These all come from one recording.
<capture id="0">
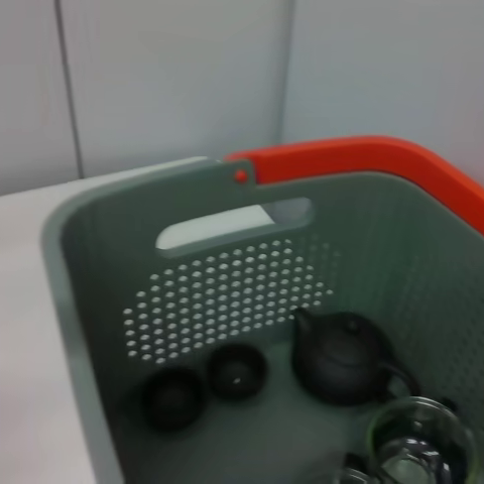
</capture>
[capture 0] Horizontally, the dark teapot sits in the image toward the right.
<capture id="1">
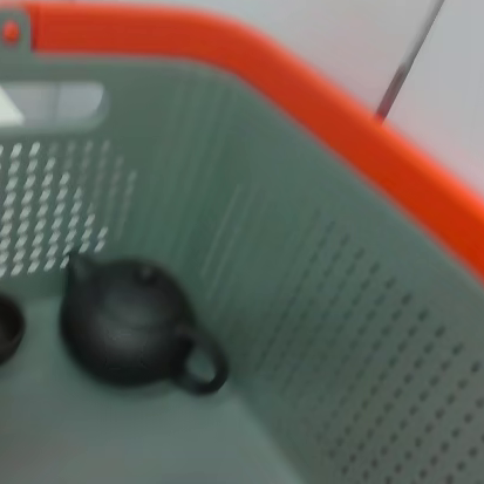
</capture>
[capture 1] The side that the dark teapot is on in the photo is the left.
